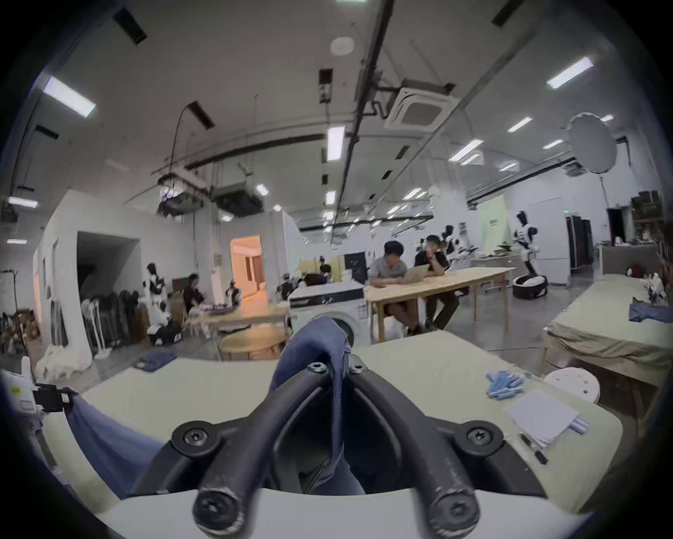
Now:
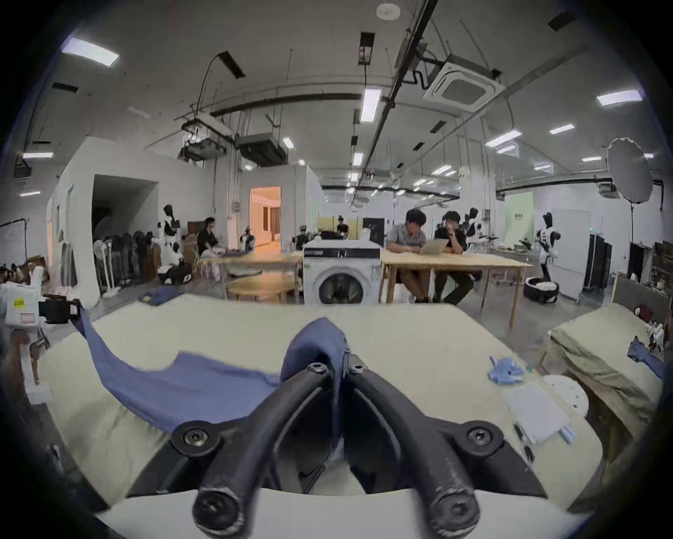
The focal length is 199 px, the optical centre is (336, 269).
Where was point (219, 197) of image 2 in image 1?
[201, 251]
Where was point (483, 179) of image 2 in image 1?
[453, 194]
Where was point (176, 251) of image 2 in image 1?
[163, 310]
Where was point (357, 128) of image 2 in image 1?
[325, 167]
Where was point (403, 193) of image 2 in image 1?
[379, 223]
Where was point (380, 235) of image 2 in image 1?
[363, 270]
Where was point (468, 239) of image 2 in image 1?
[448, 257]
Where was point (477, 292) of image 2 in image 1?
[468, 306]
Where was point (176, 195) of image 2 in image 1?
[158, 252]
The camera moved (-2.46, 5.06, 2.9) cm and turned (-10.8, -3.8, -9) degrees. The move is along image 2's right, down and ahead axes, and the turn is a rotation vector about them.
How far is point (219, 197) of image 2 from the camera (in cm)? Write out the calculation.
Same point in image 1: (201, 251)
Lens distortion: too large to triangulate
Estimated depth ≈ 536.3 cm
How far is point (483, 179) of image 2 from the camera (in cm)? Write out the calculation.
Same point in image 1: (453, 194)
Lens distortion: too large to triangulate
Estimated depth ≈ 496.1 cm
